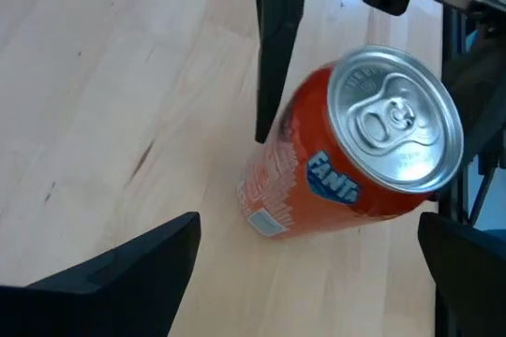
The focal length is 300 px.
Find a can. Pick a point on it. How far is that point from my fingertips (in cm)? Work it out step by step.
Where the fingertips would meet: pixel (307, 224), depth ≈ 11.0 cm
Can: pixel (358, 154), depth ≈ 9.6 cm
Forward = object depth - fingertip depth = 9.6 - 11.0 = -1.4 cm
Right of the fingertips ≈ 1.5 cm
Down from the fingertips ≈ -2.4 cm
Total distance = sqrt(forward^2 + right^2 + down^2) = sqrt((-1.4)^2 + 1.5^2 + (-2.4)^2) = 3.2 cm
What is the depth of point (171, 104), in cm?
20.7
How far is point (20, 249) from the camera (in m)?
0.156
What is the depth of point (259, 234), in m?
0.201
